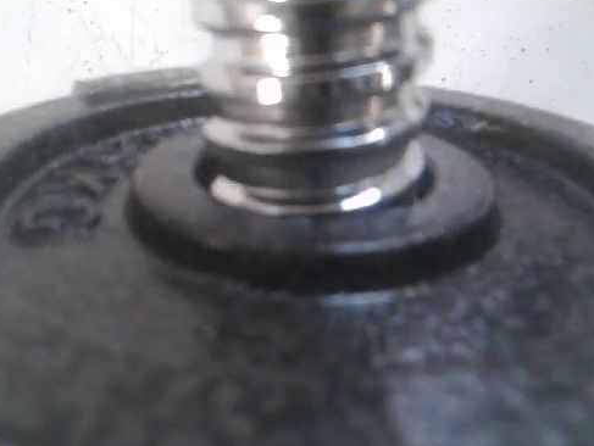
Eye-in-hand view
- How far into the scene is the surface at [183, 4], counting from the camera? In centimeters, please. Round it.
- around 15 centimeters
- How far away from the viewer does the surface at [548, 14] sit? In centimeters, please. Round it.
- around 17 centimeters
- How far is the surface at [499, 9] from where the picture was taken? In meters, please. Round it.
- around 0.17 meters
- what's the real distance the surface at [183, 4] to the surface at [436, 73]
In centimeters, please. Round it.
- around 7 centimeters
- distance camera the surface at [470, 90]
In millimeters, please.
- around 167 millimeters
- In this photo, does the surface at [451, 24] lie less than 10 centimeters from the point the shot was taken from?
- no
